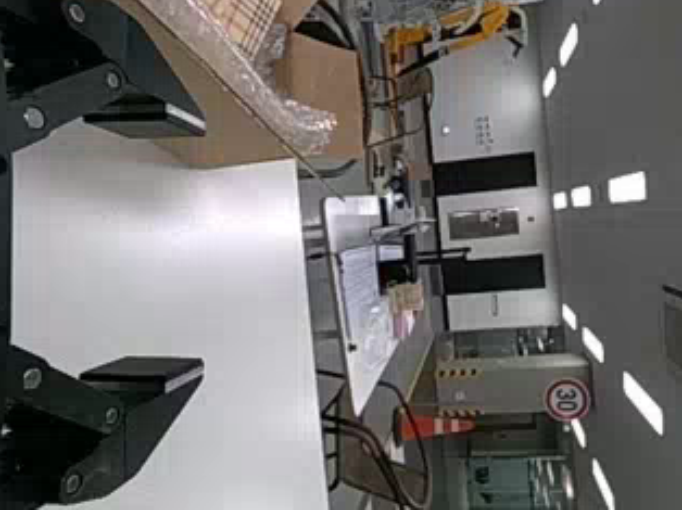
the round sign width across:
0.45 metres
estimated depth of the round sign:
4.76 metres
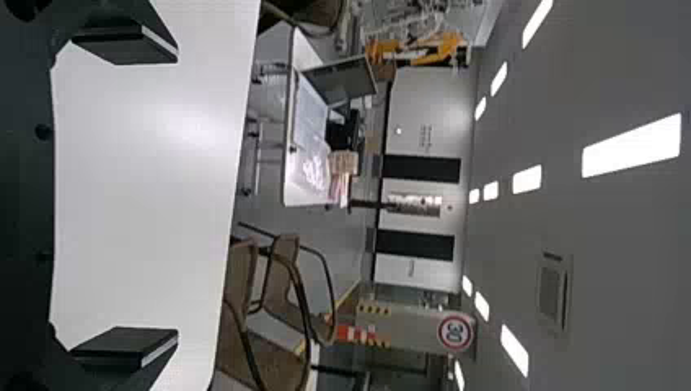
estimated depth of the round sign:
4.50 metres
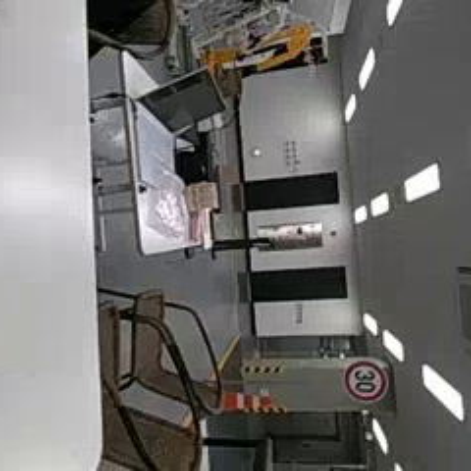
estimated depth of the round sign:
4.45 metres
